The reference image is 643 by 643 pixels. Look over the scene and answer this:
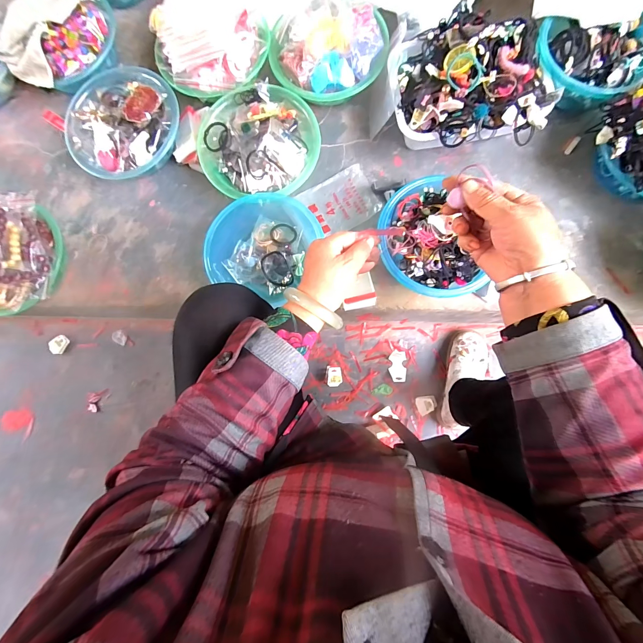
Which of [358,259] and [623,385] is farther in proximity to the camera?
[358,259]

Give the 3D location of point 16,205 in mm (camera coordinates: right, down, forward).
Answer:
(-566, -216, 568)

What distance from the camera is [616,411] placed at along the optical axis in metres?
0.24

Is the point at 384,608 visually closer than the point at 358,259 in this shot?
Yes

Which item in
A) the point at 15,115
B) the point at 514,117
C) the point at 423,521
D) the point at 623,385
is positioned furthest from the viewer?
the point at 15,115

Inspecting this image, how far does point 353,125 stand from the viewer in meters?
0.67

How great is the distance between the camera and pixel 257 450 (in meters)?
0.32

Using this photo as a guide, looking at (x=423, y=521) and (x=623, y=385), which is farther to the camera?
(x=623, y=385)

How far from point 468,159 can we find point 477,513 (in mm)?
668

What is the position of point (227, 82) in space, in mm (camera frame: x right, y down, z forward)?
(-190, -485, 622)

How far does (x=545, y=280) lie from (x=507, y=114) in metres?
0.45

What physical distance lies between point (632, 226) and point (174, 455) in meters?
0.87

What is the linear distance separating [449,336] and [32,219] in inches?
36.41

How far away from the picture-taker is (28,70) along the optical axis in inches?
24.42

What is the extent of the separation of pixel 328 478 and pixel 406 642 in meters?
0.11

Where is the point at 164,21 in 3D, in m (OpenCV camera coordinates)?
(-0.292, -0.559, 0.571)

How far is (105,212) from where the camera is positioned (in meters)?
0.67

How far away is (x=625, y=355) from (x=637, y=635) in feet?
0.59

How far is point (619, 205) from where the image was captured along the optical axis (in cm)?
59.8

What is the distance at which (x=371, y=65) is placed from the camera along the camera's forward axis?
1.968 ft

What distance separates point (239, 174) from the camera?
0.61 meters

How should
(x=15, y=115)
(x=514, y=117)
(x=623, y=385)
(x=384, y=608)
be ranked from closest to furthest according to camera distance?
(x=384, y=608), (x=623, y=385), (x=514, y=117), (x=15, y=115)

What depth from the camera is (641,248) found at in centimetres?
60.6
